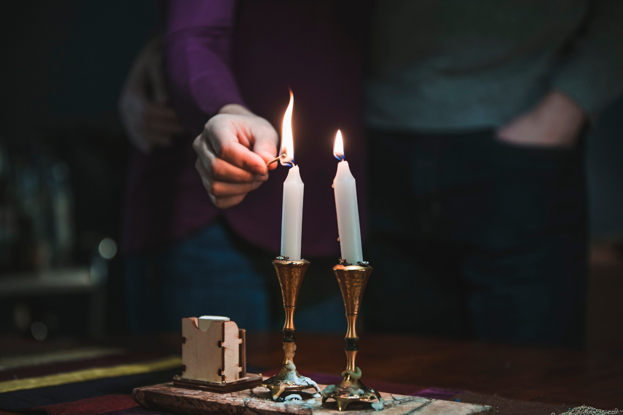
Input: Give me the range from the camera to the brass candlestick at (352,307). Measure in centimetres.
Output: Approximately 90.5 centimetres.
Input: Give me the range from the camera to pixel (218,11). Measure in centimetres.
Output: Approximately 130.8 centimetres.
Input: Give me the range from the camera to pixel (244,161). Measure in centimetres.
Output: Approximately 102.0 centimetres.
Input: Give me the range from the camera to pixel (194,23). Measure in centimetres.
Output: Approximately 128.6 centimetres.
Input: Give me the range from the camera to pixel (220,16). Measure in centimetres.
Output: Approximately 131.0 centimetres.
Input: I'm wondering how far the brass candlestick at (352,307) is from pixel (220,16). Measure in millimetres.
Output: I get 577 millimetres.
